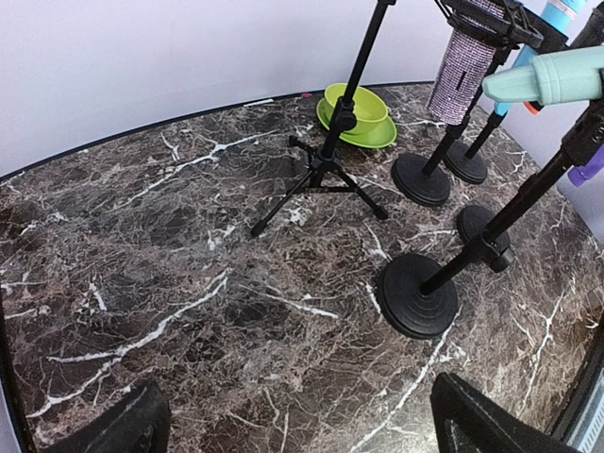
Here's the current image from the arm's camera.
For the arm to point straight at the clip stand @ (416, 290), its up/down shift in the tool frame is 134 millimetres down.
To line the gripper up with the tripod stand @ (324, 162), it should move 31 millimetres to the right and 3 millimetres up.
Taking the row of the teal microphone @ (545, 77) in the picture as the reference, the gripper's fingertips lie below it.
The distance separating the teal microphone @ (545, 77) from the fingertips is 202 millimetres.
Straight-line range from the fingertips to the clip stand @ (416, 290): 317 millimetres.
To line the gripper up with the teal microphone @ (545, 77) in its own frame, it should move 140 millimetres to the right and 111 millimetres up.
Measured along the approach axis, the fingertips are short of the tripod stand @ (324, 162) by 318 millimetres.
